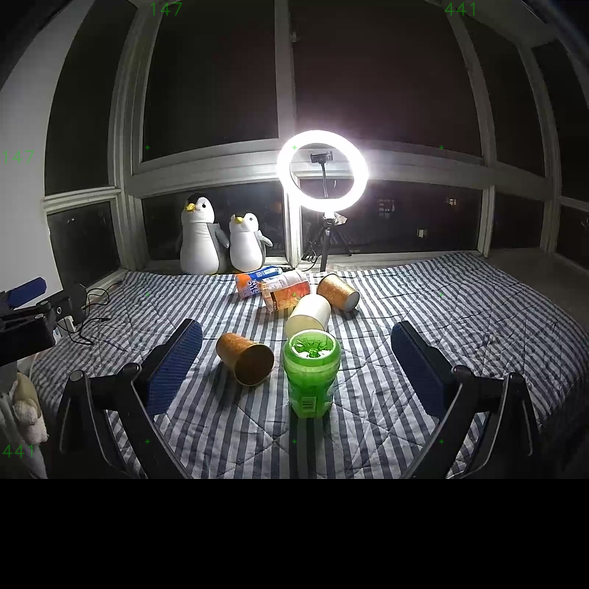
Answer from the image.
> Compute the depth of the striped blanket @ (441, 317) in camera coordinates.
17.5in.
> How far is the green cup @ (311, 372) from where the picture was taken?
8.7in.
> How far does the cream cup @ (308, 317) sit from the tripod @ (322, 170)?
18.5in.
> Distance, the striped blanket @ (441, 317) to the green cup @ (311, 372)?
15.6in.
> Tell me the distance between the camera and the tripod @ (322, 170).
26.4in.
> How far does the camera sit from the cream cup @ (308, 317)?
15.4in.
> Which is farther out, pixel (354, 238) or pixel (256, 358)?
Pixel (354, 238).
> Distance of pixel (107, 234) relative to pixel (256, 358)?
35.6in.
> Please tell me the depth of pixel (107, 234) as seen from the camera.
29.4in.
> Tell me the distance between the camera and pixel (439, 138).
28.3in.
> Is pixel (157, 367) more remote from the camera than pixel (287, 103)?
Nope.
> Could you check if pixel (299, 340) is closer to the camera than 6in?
Nope.
